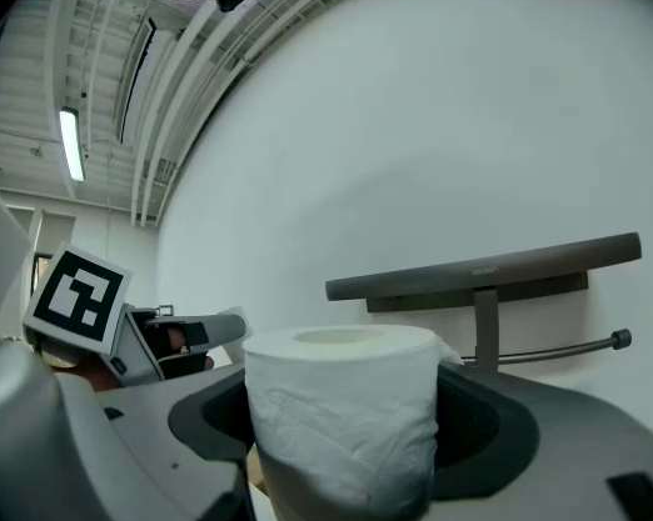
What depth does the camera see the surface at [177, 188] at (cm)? Its depth is about 154.9 centimeters.
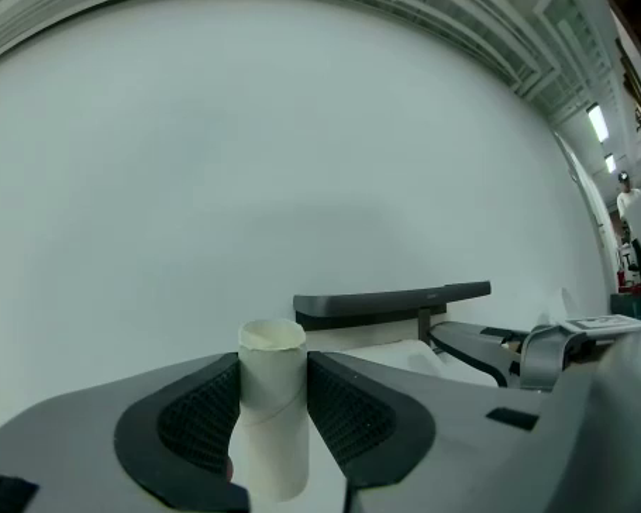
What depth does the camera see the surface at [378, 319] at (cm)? Its depth is about 33.4 centimeters.
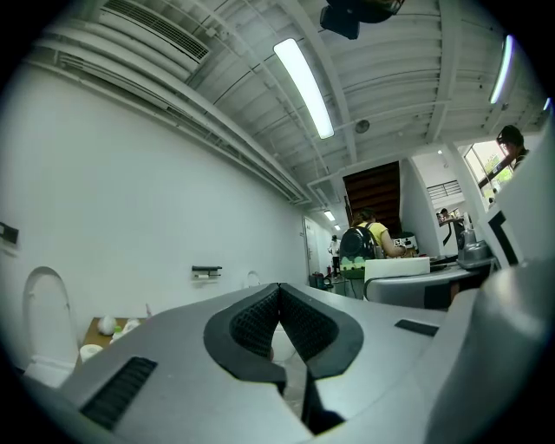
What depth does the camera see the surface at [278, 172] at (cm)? Its depth is about 235.2 centimeters.
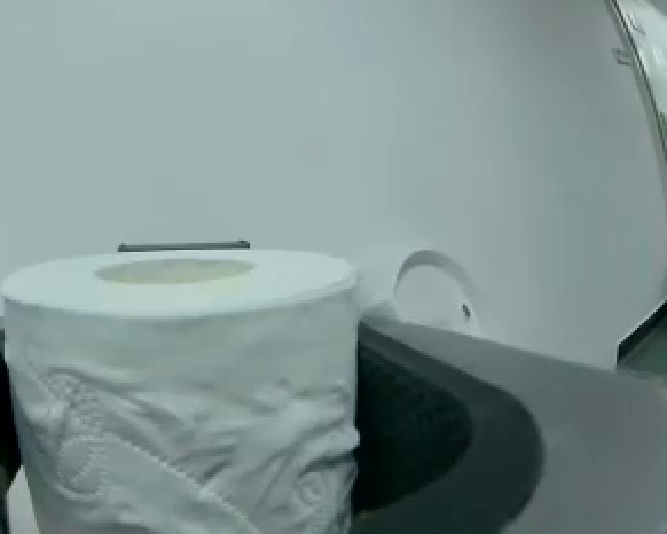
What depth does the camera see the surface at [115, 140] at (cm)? Its depth is about 71.2 centimeters.
